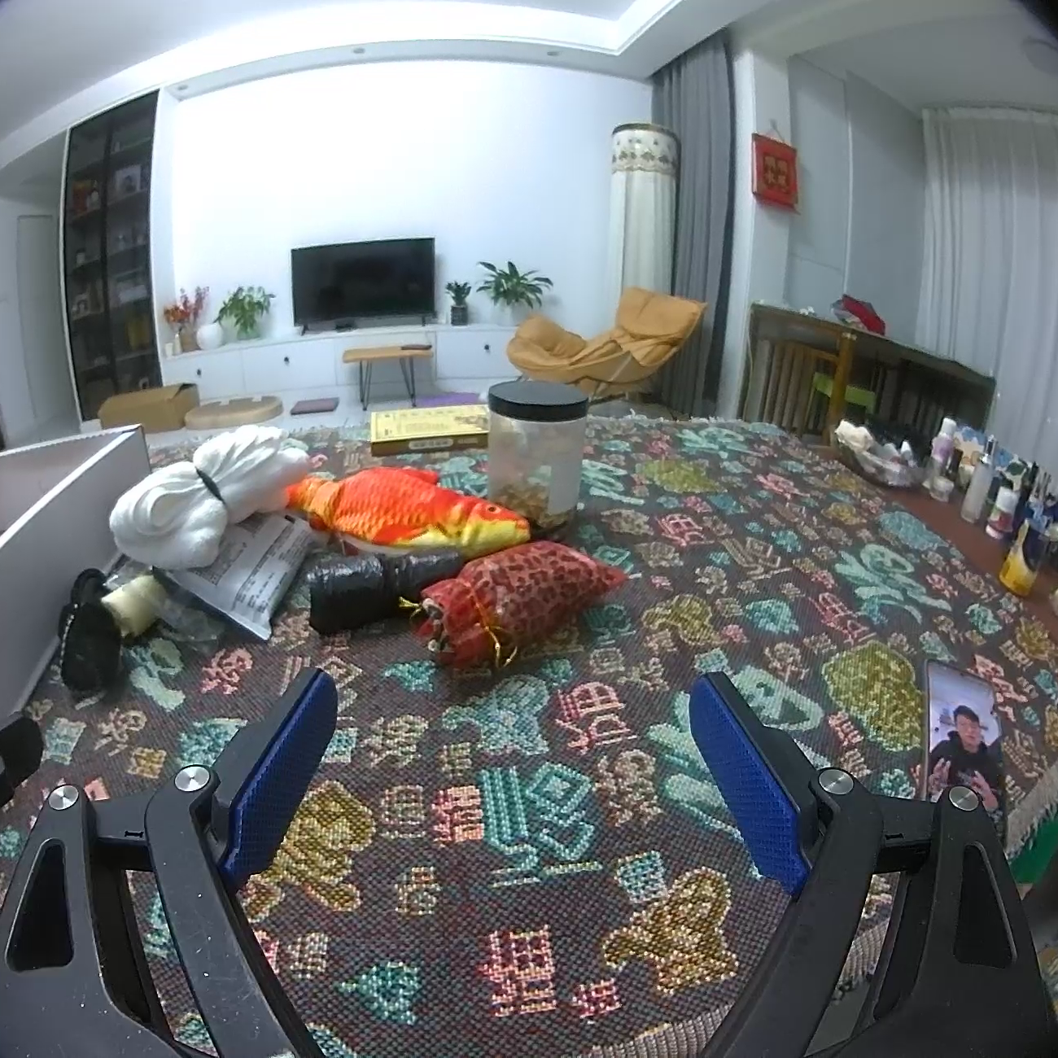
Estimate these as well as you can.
Q1. Distance, the yellow flat box at (426, 428) to the black roll at (369, 583)?
A1. Somewhere around 353 mm.

Q2. Distance, the red drawstring pouch at (524, 599) to the orange fish plush at (410, 509)?
A2. Somewhere around 127 mm.

Q3. Distance, the white bundled towel at (198, 501) to the black lid at (539, 400)?
A3. Somewhere around 266 mm.

Q4. what depth is the yellow flat box at (426, 428) at
A4. The depth is 619 mm.

